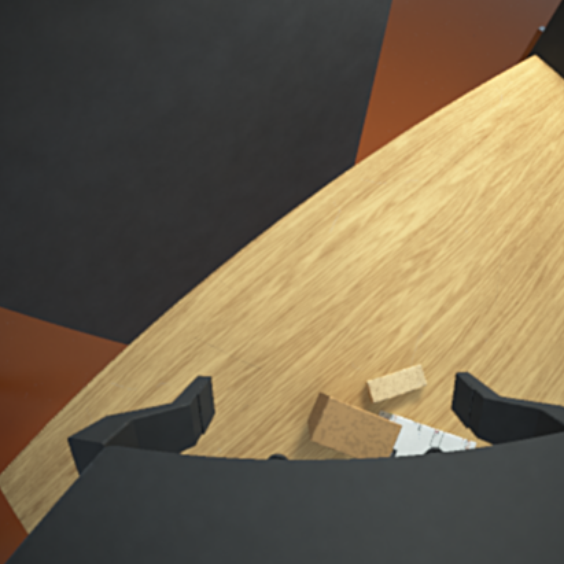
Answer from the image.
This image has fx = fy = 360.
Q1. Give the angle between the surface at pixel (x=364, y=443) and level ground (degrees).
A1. 0

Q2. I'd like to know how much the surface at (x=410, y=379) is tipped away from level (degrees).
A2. 0

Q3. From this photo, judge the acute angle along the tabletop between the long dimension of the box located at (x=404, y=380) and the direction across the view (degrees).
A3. 15

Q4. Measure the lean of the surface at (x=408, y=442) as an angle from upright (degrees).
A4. 90

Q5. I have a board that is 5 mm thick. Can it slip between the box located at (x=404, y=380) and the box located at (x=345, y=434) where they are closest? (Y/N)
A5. Y

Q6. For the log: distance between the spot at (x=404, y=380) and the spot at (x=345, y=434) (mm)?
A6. 126

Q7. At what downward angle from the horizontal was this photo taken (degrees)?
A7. 73

